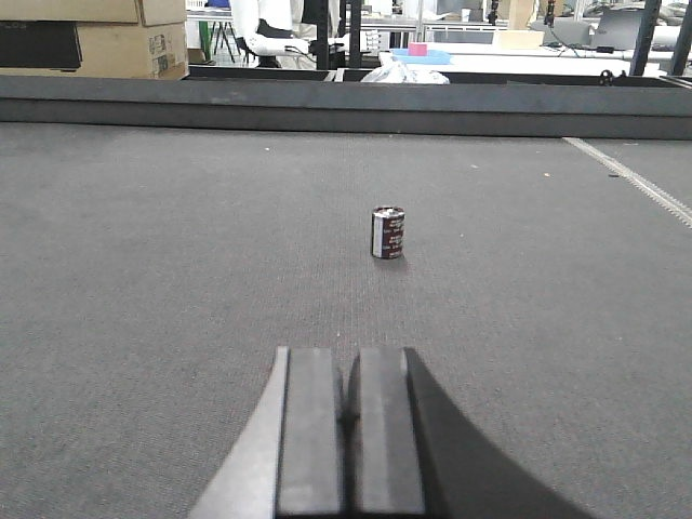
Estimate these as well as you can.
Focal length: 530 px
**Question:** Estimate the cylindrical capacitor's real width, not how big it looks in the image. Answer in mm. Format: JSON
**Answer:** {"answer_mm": 30}

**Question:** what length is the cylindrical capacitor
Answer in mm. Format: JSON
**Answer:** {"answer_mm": 48}

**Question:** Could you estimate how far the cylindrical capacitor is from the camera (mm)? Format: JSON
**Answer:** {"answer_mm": 478}

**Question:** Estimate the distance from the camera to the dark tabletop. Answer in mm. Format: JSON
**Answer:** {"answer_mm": 449}

